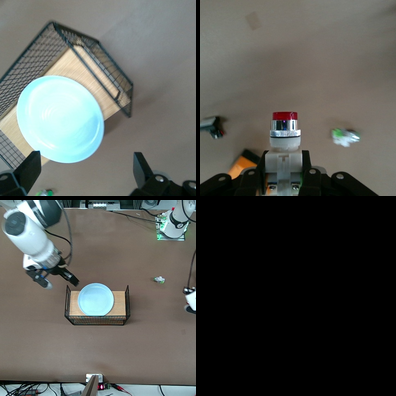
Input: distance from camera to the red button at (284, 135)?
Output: about 0.139 m
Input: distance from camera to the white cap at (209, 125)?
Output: about 0.389 m
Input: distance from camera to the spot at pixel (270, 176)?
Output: about 0.132 m
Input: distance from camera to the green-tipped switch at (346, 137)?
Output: about 0.394 m
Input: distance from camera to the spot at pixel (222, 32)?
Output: about 0.325 m
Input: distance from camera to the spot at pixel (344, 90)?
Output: about 0.376 m
